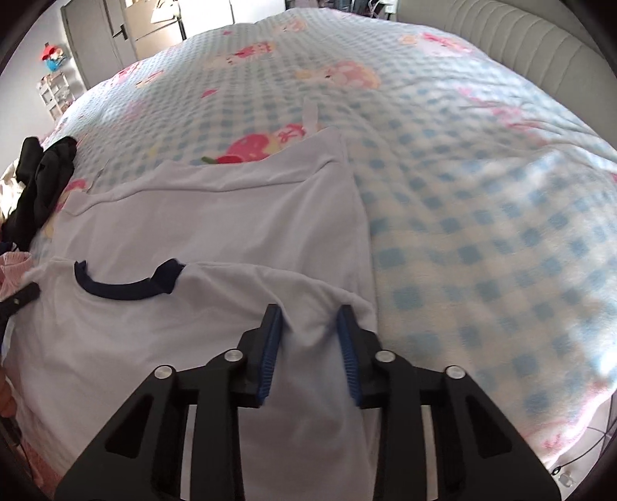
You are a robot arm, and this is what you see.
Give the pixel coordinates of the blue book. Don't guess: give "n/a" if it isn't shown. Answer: n/a
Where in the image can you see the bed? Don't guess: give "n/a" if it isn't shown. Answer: (482, 231)
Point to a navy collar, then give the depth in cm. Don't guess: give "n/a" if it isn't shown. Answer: (127, 287), 17.5 cm
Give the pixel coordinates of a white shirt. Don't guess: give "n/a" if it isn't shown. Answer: (216, 216)
